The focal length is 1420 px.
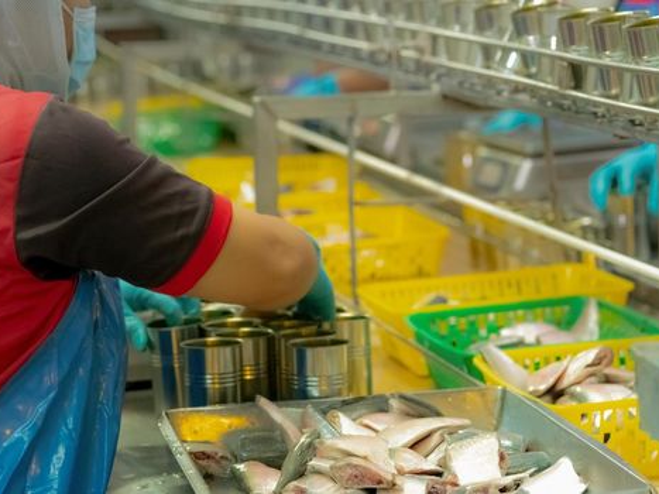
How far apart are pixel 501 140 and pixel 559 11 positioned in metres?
1.62

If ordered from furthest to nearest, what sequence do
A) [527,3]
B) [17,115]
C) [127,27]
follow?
[127,27]
[527,3]
[17,115]

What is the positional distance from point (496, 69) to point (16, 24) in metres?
0.94

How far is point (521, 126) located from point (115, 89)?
308cm

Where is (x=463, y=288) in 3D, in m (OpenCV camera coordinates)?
(0.29, 0.09, 3.09)

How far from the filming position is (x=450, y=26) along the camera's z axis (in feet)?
9.27

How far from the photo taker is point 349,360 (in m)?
2.40

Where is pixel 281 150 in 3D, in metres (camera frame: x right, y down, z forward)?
(-0.17, -0.34, 4.94)

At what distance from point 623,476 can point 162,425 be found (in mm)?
718

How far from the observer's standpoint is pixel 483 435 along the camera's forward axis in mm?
2021

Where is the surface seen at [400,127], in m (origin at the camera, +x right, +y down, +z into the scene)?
(0.22, -0.37, 4.42)

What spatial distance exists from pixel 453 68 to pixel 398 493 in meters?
1.15

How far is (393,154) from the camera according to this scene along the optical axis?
4.47 m

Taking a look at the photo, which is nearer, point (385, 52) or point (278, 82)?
point (385, 52)

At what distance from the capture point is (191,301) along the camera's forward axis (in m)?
2.68

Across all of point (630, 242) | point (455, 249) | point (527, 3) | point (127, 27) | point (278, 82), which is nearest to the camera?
point (527, 3)

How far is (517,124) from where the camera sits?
424 cm

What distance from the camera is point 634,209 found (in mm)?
3108

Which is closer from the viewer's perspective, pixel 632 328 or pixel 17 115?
pixel 17 115

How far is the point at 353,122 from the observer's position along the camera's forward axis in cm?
303

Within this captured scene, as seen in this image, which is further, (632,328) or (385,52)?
(385,52)

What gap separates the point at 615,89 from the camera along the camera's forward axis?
2168mm

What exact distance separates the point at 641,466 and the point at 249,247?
0.67 m
